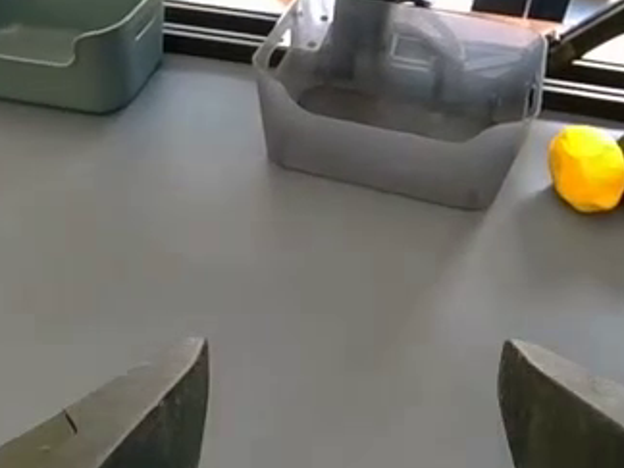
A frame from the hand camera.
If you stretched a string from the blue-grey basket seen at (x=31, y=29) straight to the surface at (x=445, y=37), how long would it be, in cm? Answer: It's about 39 centimeters.
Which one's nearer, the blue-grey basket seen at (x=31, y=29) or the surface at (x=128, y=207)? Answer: The surface at (x=128, y=207) is nearer.
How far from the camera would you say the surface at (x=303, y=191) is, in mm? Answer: Approximately 460 millimeters.
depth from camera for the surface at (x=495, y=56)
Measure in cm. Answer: 49 centimeters from the camera.
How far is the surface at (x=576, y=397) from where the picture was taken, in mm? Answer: That's 83 millimeters.
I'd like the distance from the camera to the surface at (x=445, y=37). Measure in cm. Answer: It's 50 centimeters away.
